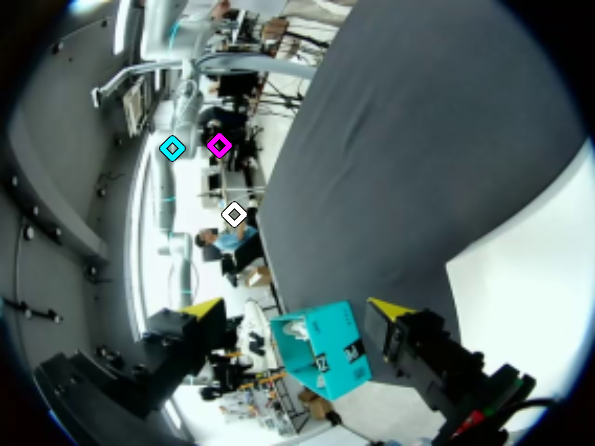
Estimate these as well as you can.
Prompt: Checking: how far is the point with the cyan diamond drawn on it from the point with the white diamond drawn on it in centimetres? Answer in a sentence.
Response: The distance of the point with the cyan diamond drawn on it from the point with the white diamond drawn on it is about 297.8 cm.

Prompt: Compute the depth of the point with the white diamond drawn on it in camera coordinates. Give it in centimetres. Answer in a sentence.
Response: The camera is separated from the point with the white diamond drawn on it by 345.2 cm.

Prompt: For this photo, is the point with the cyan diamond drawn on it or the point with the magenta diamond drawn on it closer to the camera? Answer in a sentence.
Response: Checking the point with the cyan diamond drawn on it against the point with the magenta diamond drawn on it, the one with less depth is the point with the cyan diamond drawn on it.

